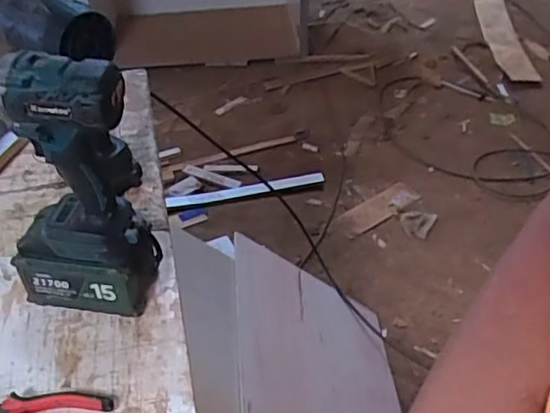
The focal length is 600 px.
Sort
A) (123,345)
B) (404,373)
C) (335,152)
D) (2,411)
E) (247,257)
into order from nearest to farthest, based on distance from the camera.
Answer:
(2,411) → (123,345) → (247,257) → (404,373) → (335,152)

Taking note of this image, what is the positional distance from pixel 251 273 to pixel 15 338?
698 mm

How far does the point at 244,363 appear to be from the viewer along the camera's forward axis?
1.099m

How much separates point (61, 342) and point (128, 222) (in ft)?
0.485

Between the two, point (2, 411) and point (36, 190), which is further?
point (36, 190)

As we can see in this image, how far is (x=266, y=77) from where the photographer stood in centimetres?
252.2

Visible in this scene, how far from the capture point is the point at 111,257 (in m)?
0.585

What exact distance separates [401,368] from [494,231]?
0.620 meters

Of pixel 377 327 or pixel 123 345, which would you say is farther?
pixel 377 327

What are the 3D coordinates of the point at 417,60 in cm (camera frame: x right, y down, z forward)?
(62.5, -63.9, 271.3)

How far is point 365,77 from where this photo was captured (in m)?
2.589

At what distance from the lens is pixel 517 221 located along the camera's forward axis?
6.328 ft

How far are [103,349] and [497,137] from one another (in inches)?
77.73

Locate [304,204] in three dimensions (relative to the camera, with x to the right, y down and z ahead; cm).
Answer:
(9.4, -0.4, 194.8)

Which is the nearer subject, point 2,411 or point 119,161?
point 2,411

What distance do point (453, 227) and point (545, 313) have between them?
160.8cm

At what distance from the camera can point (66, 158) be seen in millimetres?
534

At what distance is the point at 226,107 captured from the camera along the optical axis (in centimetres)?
239.9

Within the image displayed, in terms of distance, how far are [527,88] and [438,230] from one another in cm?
97.0

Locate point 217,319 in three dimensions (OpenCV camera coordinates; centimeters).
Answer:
(-10.9, 21.3, 111.9)

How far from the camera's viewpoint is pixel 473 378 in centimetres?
36.7

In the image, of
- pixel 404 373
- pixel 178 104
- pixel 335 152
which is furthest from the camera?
pixel 178 104

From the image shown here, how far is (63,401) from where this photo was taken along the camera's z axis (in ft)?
1.804
